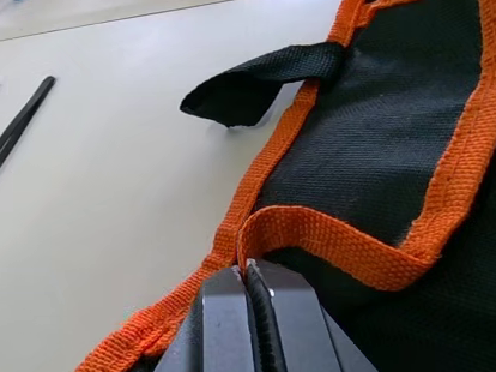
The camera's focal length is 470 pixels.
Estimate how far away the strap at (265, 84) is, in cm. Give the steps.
Actual size ≈ 5.1 cm
Edge pixels: (202, 117), (342, 46)
Apparent size = √((342 - 202)² + (117 - 46)²) = 157 px
Depth = focal length · actual size / apparent size = 470 · 5.1 / 157 = 15.3 cm
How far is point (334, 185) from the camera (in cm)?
11.6
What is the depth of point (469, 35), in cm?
12.2
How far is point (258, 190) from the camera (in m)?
0.137
